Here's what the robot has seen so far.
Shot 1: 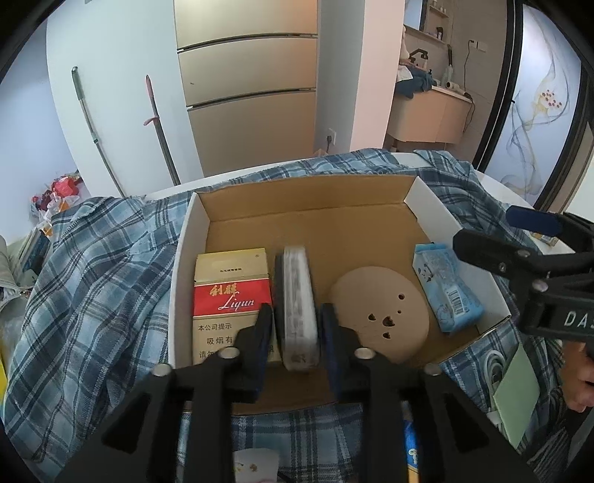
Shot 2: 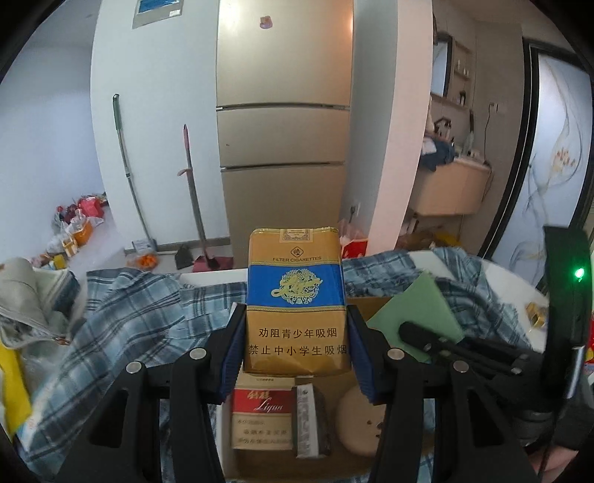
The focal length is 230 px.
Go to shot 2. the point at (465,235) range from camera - 67.2 in
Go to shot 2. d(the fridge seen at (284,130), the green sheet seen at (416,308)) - 32.1 in
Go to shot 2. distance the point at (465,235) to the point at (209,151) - 86.7 in
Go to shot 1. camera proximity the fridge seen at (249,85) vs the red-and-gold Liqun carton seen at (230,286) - the red-and-gold Liqun carton
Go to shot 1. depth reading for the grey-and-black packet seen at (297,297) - 4.1 in
